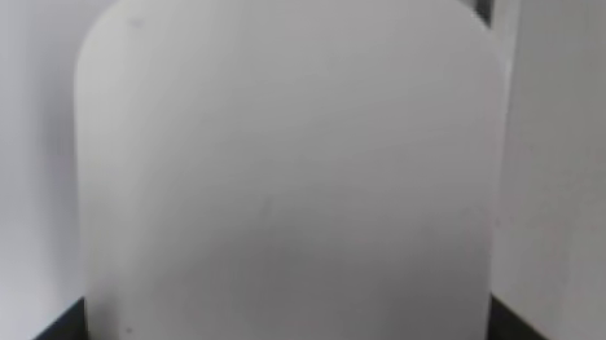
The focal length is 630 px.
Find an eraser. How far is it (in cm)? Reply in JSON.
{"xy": [285, 256], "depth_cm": 9.4}
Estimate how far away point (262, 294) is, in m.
0.10
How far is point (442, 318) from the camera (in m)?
0.10
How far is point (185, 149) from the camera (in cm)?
9.1
